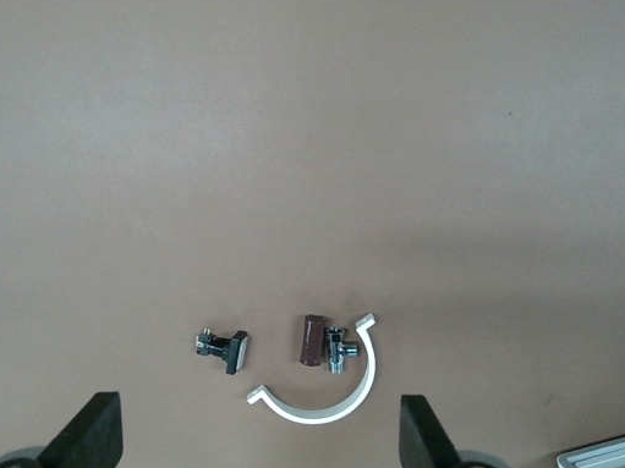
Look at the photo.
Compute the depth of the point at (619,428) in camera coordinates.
Close to 65.4 cm.
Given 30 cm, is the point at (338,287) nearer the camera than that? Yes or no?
No
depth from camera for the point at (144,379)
It's about 63.2 cm away.
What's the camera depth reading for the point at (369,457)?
Looks like 65.1 cm.
